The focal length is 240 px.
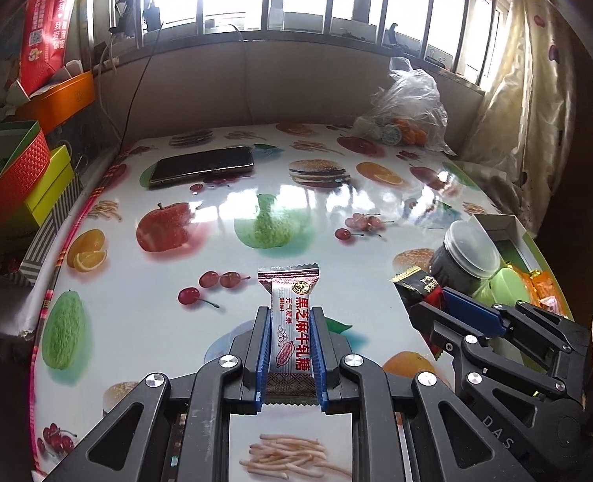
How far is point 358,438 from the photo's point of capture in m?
0.05

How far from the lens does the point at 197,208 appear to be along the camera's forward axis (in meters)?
0.28

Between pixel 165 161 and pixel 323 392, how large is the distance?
0.40 meters

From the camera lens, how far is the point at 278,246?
250 mm

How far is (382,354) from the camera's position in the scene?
17.8 cm

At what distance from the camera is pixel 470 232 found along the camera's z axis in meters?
0.21

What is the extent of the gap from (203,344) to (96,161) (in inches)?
19.53

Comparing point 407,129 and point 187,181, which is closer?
point 187,181

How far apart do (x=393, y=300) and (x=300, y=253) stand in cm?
10.4

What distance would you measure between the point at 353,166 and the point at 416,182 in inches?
4.59

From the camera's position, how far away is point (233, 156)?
13.97 inches

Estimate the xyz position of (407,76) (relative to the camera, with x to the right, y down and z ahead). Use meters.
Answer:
(0.226, -0.333, 0.369)

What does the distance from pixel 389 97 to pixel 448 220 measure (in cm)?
28.1

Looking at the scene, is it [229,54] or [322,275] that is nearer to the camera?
[322,275]

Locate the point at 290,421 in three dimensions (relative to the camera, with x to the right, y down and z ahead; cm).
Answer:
(-0.3, 12.8, 13.8)

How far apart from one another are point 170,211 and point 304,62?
1.427ft

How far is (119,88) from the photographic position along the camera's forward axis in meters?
0.34

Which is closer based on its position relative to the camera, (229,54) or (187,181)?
(187,181)

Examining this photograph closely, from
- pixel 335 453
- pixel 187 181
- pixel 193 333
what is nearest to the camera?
pixel 335 453

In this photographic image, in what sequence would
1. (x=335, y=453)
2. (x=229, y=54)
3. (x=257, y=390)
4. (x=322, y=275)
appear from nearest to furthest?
(x=257, y=390), (x=335, y=453), (x=322, y=275), (x=229, y=54)

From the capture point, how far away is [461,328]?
0.10 m

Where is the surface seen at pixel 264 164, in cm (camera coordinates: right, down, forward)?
(-4.9, -11.9, 36.1)

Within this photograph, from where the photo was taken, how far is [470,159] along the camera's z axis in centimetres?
62.0
